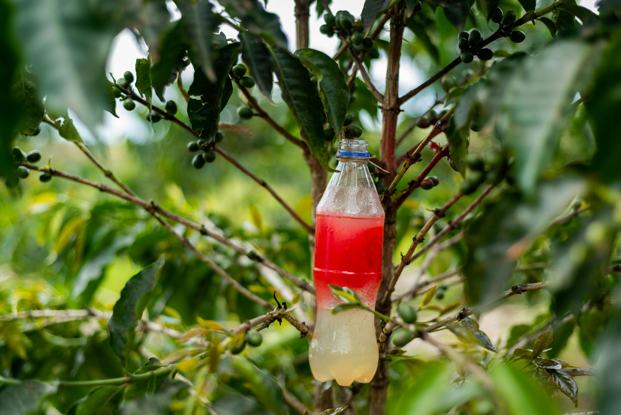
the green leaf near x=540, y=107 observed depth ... 280 mm
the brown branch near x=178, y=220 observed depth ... 554 mm
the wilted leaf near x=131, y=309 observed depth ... 433 mm
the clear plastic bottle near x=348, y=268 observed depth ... 482 mm
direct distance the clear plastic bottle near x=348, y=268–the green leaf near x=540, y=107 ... 243 mm
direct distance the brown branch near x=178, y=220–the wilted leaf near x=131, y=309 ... 139 mm
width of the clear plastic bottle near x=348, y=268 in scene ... 61 mm
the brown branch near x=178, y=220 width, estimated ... 6 mm
